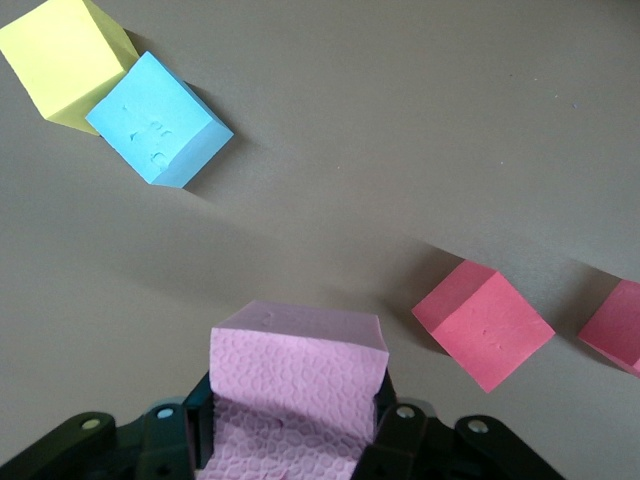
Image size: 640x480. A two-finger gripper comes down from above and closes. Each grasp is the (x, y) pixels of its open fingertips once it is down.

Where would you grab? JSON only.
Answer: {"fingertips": [[435, 357], [518, 281]]}

